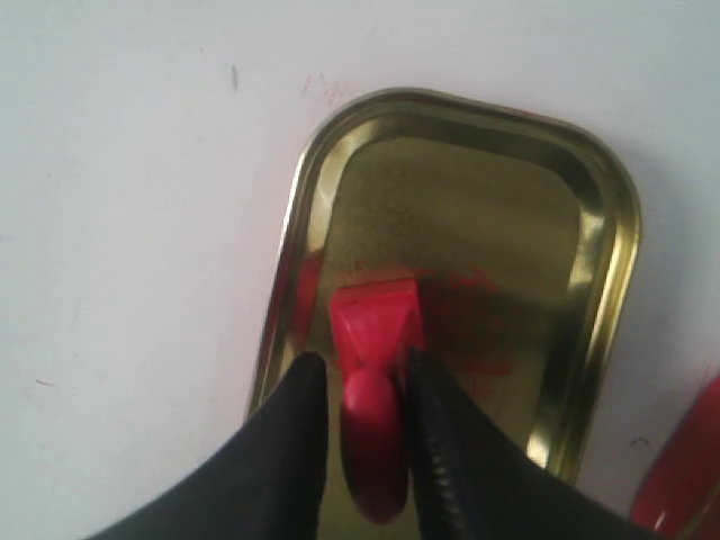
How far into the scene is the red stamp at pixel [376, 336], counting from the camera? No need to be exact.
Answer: The camera is 5 in from the red stamp at pixel [376, 336].
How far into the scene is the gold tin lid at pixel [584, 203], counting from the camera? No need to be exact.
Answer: The camera is 6 in from the gold tin lid at pixel [584, 203].
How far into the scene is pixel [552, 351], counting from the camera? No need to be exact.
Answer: The camera is 6 in from pixel [552, 351].
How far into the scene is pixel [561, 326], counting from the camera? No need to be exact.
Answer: The camera is 6 in from pixel [561, 326].
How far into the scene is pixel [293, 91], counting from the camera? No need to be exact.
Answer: The camera is 6 in from pixel [293, 91].
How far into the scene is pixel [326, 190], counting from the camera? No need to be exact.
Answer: The camera is 6 in from pixel [326, 190].
